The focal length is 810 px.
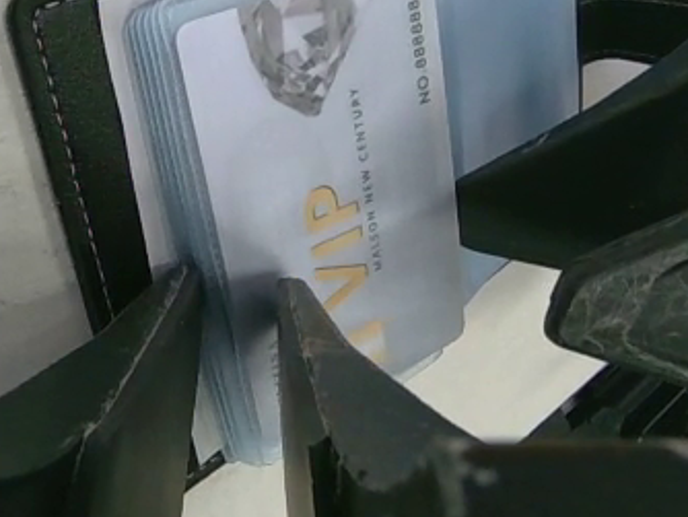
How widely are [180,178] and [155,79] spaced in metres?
0.017

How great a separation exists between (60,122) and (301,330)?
50 mm

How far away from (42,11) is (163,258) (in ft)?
0.157

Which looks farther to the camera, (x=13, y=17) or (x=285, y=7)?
(x=285, y=7)

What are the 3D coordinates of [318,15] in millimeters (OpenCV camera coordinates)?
(-5, -42, 137)

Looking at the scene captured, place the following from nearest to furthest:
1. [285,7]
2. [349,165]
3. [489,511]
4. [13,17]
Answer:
[489,511] → [13,17] → [285,7] → [349,165]

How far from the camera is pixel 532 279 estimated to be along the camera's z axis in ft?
0.855

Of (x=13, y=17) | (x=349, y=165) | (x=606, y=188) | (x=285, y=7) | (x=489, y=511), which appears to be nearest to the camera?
(x=489, y=511)

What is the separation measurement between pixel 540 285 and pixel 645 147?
9.1 centimetres

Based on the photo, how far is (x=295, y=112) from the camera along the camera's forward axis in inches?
5.55

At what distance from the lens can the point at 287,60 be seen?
136 millimetres

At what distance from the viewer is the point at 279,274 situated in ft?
0.499

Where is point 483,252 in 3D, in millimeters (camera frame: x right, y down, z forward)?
(30, -2, 185)

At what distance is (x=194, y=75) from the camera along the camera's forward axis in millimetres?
126

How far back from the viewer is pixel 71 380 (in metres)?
0.092

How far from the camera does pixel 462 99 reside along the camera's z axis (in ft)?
0.597

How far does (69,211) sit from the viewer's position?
0.129 metres

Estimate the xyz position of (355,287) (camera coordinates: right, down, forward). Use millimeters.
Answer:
(2, 6, 167)

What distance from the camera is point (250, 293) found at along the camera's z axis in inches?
5.86

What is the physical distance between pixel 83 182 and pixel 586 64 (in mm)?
160

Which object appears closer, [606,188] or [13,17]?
[13,17]

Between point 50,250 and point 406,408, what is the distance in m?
0.071

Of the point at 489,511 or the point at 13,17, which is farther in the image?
the point at 13,17
